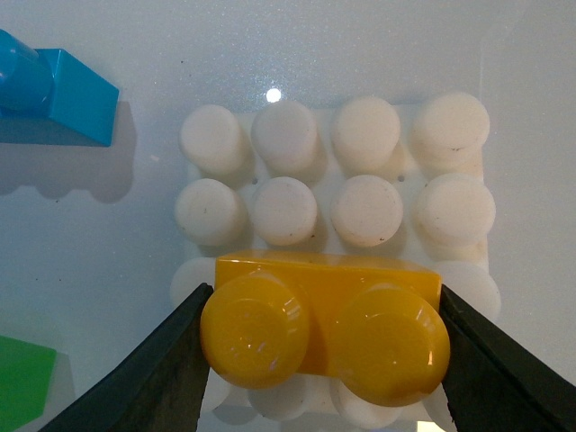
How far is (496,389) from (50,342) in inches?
7.65

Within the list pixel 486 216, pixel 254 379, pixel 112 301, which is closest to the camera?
pixel 254 379

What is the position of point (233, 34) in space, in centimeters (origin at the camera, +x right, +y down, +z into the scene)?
(-2.7, -9.5, 18.3)

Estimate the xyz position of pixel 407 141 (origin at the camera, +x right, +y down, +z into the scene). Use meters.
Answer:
(0.048, -0.031, 0.143)

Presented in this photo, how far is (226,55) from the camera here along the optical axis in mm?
182

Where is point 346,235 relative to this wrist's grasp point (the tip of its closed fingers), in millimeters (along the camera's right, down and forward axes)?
(13, -16, 34)

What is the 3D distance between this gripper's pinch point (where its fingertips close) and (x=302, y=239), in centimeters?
4.1

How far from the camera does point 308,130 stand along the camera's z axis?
14.1 centimetres

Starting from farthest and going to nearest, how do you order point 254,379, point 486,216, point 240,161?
1. point 240,161
2. point 486,216
3. point 254,379

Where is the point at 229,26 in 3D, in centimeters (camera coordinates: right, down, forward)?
(-3.0, -10.0, 18.4)

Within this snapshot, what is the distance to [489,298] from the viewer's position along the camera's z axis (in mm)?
124

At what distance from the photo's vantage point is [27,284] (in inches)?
7.23

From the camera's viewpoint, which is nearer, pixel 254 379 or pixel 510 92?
pixel 254 379

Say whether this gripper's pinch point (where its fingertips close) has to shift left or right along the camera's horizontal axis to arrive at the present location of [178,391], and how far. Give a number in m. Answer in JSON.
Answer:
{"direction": "left", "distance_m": 0.031}

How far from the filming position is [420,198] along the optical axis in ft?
0.44

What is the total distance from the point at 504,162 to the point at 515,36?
59 mm

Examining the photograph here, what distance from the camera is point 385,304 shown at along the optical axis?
7.9 cm

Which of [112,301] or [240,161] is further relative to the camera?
[112,301]

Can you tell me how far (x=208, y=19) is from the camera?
0.19m

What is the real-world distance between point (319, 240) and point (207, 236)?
45 mm

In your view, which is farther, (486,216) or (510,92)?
(510,92)

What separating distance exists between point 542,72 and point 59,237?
242 mm

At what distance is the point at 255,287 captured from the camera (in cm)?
8.3

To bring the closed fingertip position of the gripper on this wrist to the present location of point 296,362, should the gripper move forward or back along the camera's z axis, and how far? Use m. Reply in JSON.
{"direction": "back", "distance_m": 0.020}

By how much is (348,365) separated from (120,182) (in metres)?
0.15

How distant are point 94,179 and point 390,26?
166 millimetres

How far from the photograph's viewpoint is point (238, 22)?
0.18 meters
